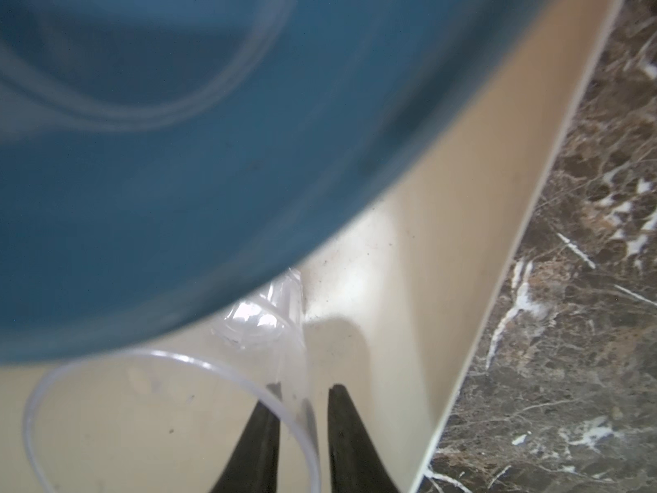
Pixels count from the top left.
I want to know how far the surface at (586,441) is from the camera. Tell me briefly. The distance from the camera to the surface at (586,441) is 0.208 m.
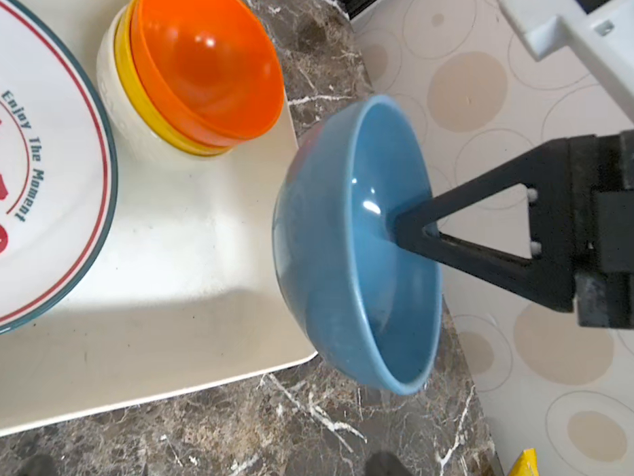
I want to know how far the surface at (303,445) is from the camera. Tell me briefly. The distance from the camera to the surface at (303,445) is 0.388 m.
